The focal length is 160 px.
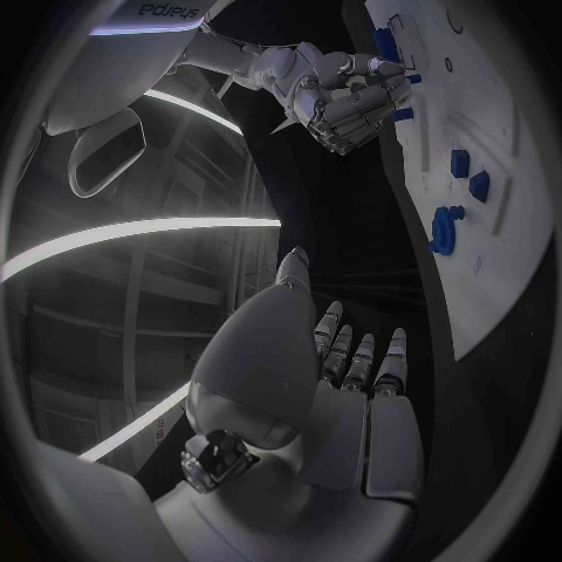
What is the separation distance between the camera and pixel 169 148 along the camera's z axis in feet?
5.907

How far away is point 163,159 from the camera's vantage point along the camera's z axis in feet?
5.740

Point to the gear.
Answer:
(445,228)

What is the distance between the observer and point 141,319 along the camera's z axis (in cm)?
164.0

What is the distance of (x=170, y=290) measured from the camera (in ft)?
5.337

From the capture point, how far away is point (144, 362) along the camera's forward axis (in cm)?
166.6

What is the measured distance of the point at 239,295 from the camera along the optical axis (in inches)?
82.98
